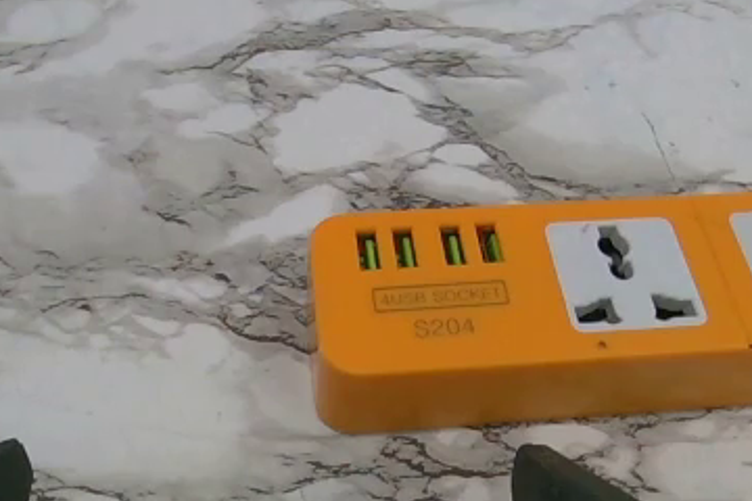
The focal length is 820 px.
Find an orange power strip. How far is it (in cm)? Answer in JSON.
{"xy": [462, 318], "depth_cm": 19.9}
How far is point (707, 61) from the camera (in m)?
0.29
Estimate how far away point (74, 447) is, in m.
0.21
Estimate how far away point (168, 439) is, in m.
0.22
